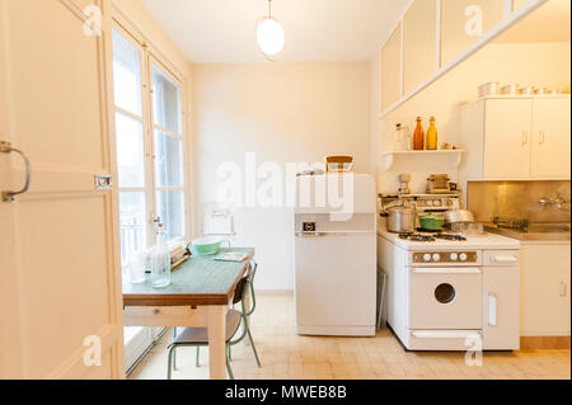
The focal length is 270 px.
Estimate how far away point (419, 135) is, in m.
2.63
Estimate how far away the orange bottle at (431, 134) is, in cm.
258.8
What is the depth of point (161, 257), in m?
1.57
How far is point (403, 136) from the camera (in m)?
2.74
